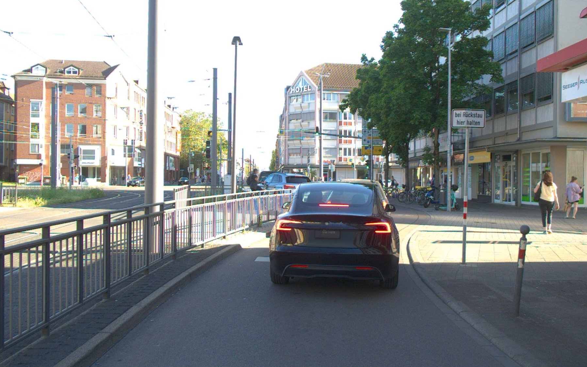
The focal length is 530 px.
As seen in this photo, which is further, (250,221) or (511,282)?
(250,221)

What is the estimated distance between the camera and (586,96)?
28.3 ft

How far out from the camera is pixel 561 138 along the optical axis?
77.1 ft

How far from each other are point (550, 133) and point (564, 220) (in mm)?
7368

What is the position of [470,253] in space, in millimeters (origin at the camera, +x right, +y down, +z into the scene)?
(3570, 1349, 10593)

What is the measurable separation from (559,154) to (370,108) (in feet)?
39.8

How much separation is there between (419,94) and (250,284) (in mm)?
23081

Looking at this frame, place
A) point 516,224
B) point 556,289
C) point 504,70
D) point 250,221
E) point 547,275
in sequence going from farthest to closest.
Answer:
point 504,70 → point 516,224 → point 250,221 → point 547,275 → point 556,289

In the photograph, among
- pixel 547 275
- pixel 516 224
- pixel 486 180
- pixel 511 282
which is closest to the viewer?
pixel 511 282

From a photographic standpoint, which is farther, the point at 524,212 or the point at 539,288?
the point at 524,212

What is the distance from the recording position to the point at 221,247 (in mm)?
10385

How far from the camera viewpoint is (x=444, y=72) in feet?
89.6

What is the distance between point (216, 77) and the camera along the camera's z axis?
1019 inches

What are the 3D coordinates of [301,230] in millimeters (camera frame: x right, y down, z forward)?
(104, 596, 6953)

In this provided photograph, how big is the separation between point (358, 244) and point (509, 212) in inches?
774

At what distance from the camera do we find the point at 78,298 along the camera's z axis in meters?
5.20

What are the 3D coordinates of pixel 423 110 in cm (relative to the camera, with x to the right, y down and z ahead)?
(686, -367, 2782)

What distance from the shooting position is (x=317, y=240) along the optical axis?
685 centimetres

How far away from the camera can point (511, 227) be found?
1681cm

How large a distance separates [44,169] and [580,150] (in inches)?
2554

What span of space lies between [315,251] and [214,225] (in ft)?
14.9

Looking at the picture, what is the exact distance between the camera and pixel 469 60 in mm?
27625

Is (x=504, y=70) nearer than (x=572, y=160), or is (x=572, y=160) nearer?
(x=572, y=160)
